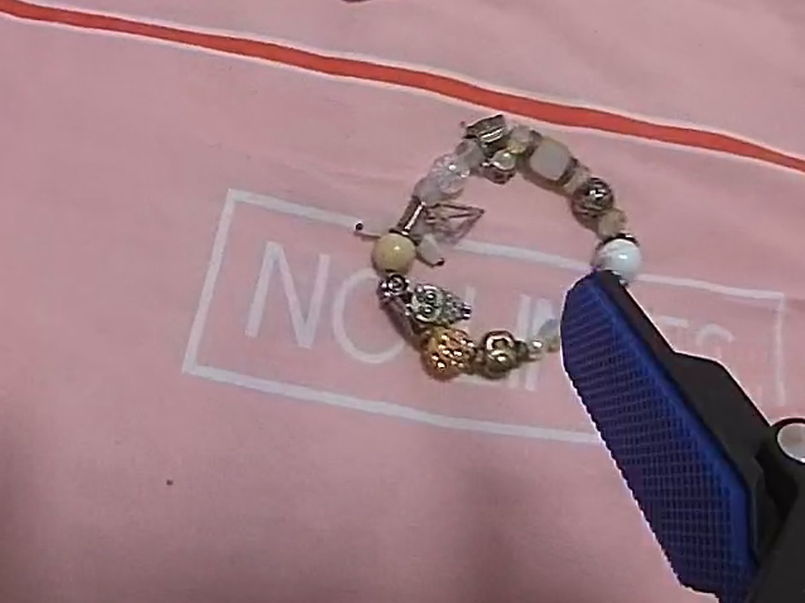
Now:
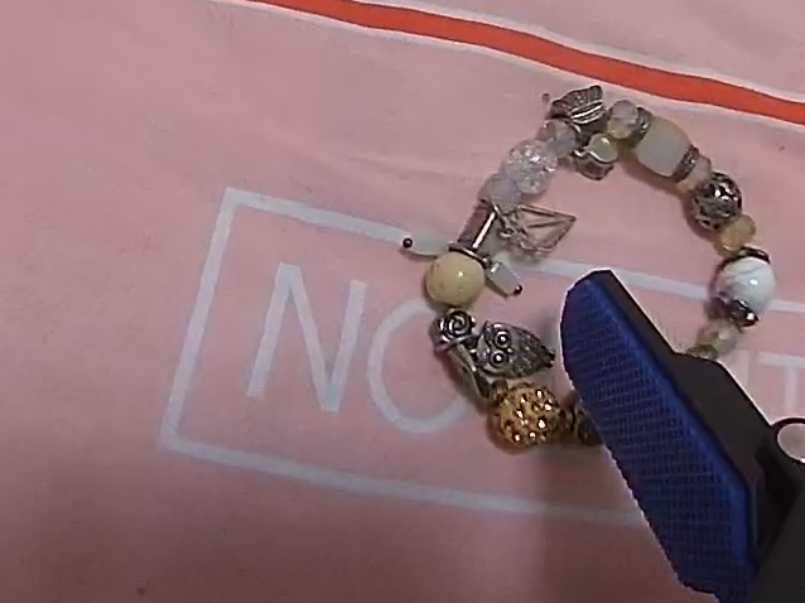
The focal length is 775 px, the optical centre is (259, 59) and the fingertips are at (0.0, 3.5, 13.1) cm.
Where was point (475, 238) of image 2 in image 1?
[408, 223]
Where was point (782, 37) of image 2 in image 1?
[657, 76]
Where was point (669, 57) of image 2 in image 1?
[560, 93]
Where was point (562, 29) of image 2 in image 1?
[476, 74]
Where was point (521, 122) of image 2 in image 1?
[443, 142]
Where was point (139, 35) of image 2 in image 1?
[161, 80]
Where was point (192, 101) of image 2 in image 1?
[201, 128]
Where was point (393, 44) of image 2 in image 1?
[348, 87]
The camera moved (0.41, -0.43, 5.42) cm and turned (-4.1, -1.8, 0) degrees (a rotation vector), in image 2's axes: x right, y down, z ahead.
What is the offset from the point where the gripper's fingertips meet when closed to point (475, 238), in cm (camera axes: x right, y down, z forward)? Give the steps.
Match in image 1: (408, 223)
Lens distortion: small
Corrected for the turn = (408, 223) rotated by (4.1, 1.8, 0) degrees = (431, 167)
Parallax in y = 167 − 238 = -71 px
Pixels from centre = 167 − 59 = 108 px
Depth = (focal length × move down − pixels from centre × move ahead) / parallax = (775 × (-0.43) − 108 × 5.42) / (-71) = (-333.25 − 585.36) / (-71) = -918.61 / (-71) = 12.9 cm
Right of the camera ≈ 3.8 cm
Down from the camera ≈ 3.1 cm
From the fingertips = (right, down, depth) − fingertips = (3.8, 3.1, 12.9) − (0.0, 3.5, 13.1) = (3.8, -0.4, -0.2) cm
Would the fingertips close on that exact spot? maybe
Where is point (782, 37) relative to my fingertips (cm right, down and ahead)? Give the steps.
Match in image 1: (657, 76)
Lens distortion: too large to triangulate
Depth by eye ≈ 14.3 cm
Right of the camera ≈ 11.6 cm
Down from the camera ≈ -0.5 cm
From the fingertips = (right, down, depth) − fingertips = (11.6, -0.5, 14.3) − (0.0, 3.5, 13.1) = (11.6, -4.0, 1.2) cm
Would the fingertips close on that exact spot? no
